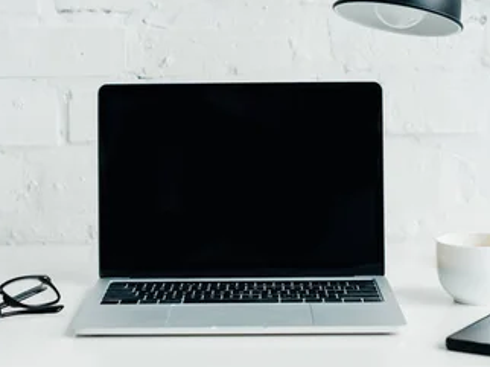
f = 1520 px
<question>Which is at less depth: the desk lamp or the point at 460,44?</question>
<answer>the desk lamp</answer>
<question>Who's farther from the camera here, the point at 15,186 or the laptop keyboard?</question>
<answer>the point at 15,186</answer>
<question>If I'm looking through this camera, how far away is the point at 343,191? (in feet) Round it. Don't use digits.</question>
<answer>five feet</answer>
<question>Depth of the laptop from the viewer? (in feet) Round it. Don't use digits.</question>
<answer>five feet</answer>
